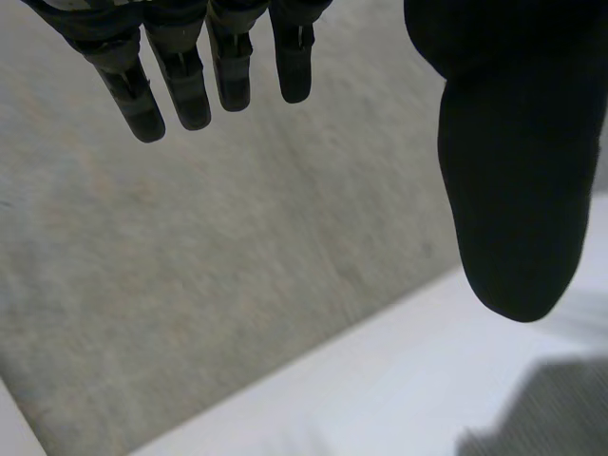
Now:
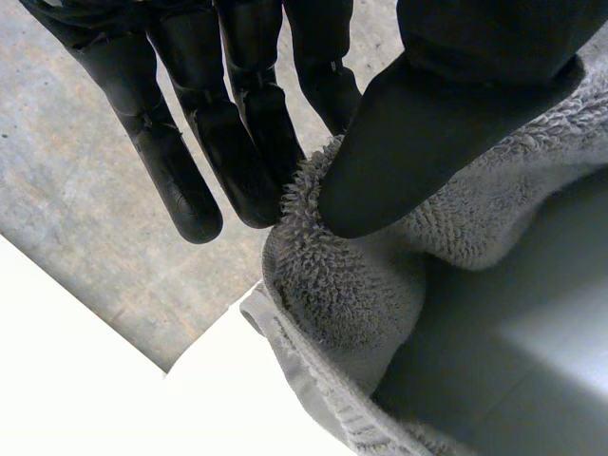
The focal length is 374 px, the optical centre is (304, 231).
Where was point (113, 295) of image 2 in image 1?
[42, 386]
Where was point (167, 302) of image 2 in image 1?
[99, 404]
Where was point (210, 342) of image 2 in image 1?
out of view
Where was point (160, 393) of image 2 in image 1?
out of view
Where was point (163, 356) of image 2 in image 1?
out of view
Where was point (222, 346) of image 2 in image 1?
out of view
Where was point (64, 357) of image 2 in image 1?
out of view
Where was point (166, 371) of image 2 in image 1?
out of view
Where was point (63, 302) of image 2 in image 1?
out of view
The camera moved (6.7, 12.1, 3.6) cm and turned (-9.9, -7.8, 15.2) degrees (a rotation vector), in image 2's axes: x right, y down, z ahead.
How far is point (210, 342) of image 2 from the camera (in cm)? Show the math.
Match in image 1: out of view, so can't triangulate
Depth ≈ 66.4 cm
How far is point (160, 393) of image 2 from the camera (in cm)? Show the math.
Match in image 1: out of view, so can't triangulate
Depth ≈ 63.2 cm
